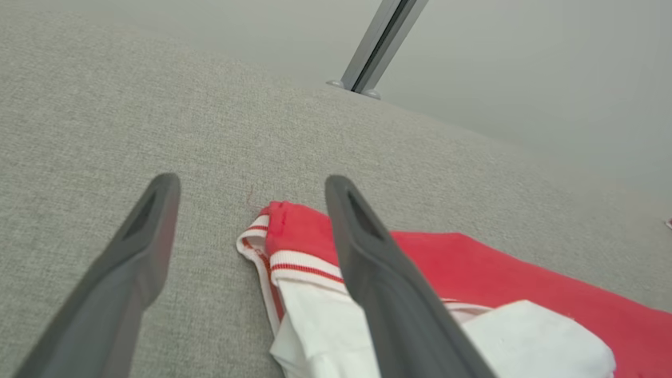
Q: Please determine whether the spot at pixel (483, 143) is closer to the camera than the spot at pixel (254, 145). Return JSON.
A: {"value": false}
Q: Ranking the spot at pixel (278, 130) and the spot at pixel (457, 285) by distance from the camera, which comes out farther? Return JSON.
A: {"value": "spot at pixel (278, 130)"}
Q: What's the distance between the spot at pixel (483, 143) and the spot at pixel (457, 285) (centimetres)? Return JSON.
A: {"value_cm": 25}
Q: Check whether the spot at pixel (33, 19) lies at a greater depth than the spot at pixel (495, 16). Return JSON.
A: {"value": false}
